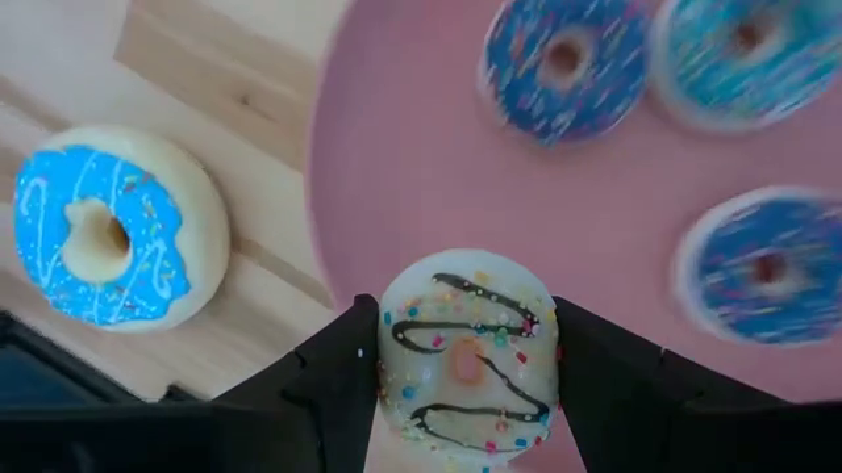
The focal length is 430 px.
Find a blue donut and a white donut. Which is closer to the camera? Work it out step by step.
Blue donut: at (66, 176), depth ≈ 15.1 cm
White donut: at (469, 329), depth ≈ 8.8 cm
Comparison: 8.8 < 15.1
Closer: white donut
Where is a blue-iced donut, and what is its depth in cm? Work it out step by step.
Pixel: (562, 66)
Edge pixels: (479, 73), (645, 73)
Apparent size = 645 − 479 = 166 px
Actual size ≈ 4.7 cm
Depth = focal length × actual size / apparent size = 430 × 4.7 / 166 = 12.2 cm
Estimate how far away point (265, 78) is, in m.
0.159
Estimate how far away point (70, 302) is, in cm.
16.2
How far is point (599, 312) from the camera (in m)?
0.148
